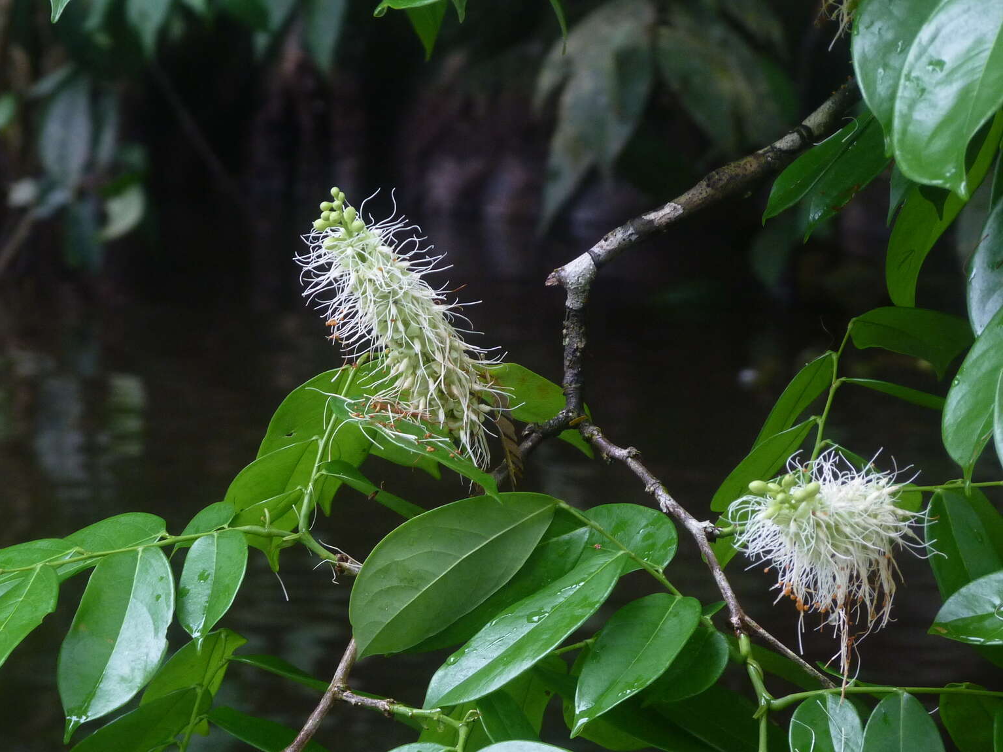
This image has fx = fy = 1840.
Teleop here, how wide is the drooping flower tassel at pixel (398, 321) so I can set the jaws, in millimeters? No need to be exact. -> 41
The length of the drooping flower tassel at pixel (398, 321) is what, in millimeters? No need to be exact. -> 108
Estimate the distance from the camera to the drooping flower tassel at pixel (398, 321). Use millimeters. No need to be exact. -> 653
